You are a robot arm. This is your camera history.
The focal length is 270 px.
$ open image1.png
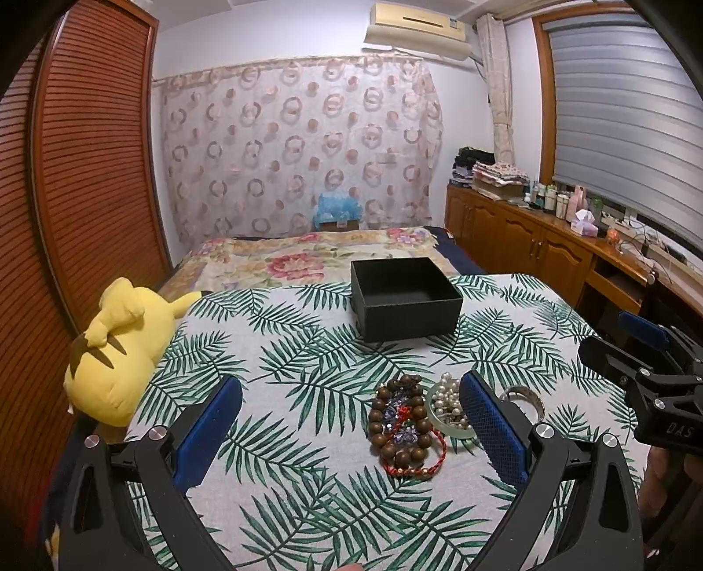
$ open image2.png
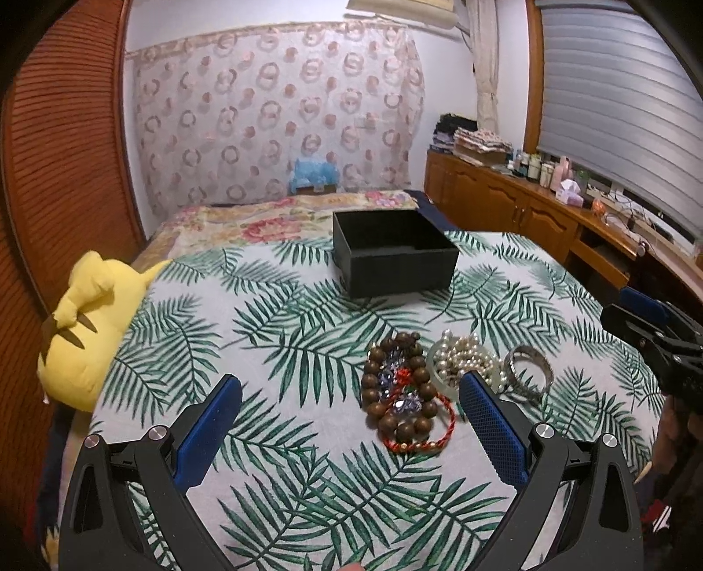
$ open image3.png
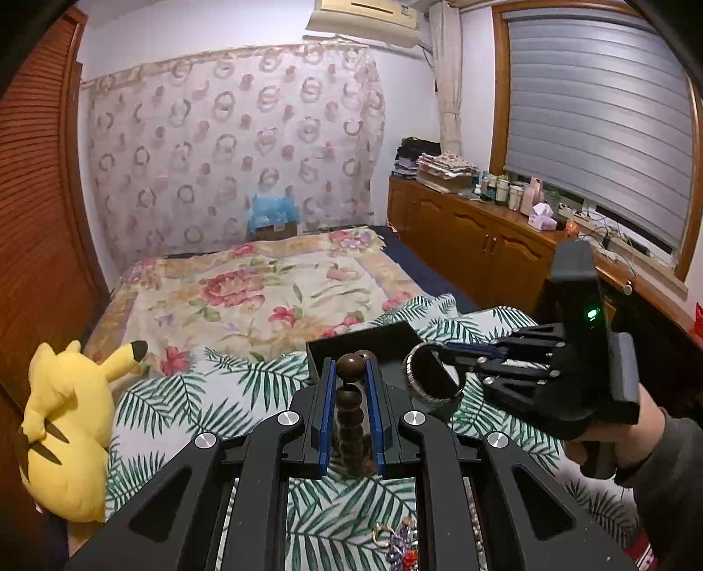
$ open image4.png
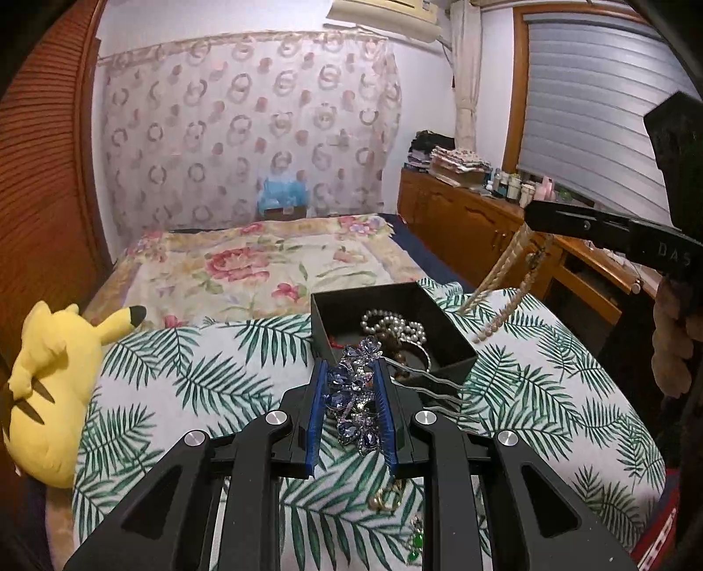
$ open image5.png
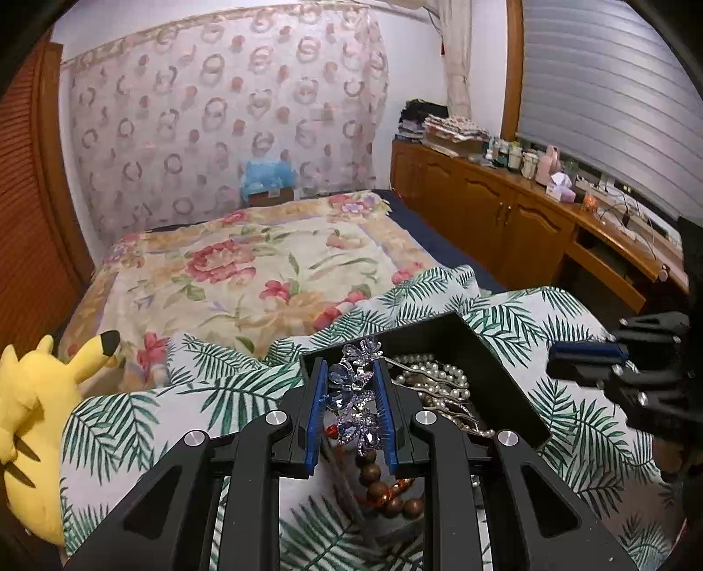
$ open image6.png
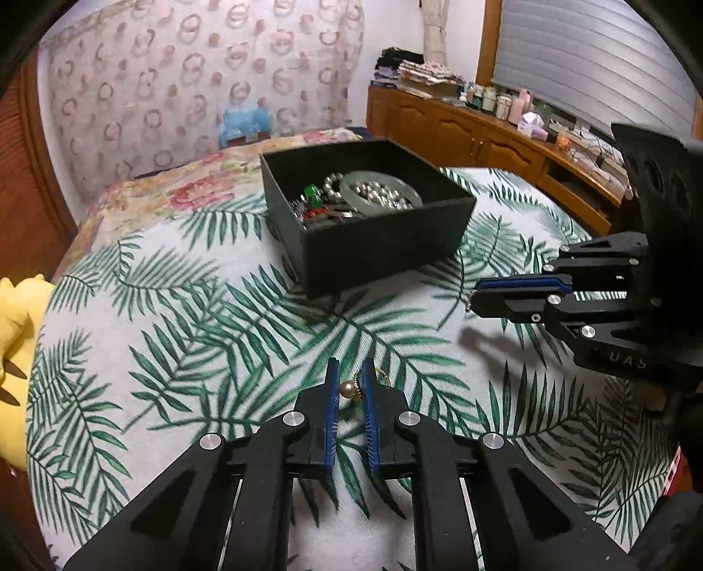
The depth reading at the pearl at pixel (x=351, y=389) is 12.6 cm.
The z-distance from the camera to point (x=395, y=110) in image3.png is 187.2 cm.
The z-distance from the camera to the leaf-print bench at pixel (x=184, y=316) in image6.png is 15.8 cm.
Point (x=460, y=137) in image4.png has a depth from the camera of 176.8 cm.
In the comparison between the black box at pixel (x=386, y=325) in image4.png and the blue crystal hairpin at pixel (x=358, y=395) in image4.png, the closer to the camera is the blue crystal hairpin.
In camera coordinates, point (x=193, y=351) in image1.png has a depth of 31.6 cm.
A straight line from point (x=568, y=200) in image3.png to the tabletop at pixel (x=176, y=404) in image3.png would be 196.5 cm long.
